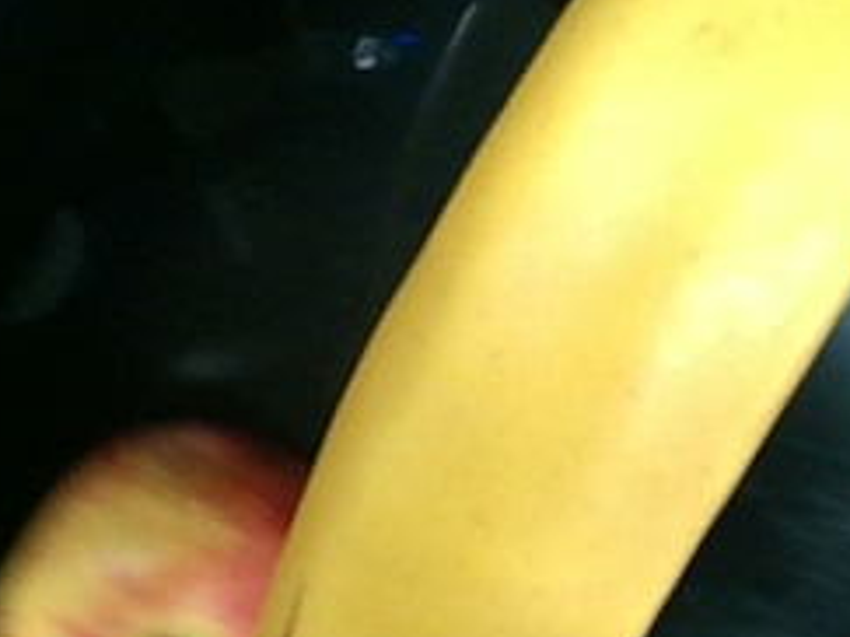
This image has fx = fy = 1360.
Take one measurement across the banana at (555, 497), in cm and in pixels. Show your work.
Real size ≈ 3.7 cm
Opposite edges: (337, 409), (690, 552)
Apparent size = √((690 − 337)² + (552 − 409)²) = 381 px
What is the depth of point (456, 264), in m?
0.12
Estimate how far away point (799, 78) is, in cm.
11.3
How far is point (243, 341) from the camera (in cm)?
29.7
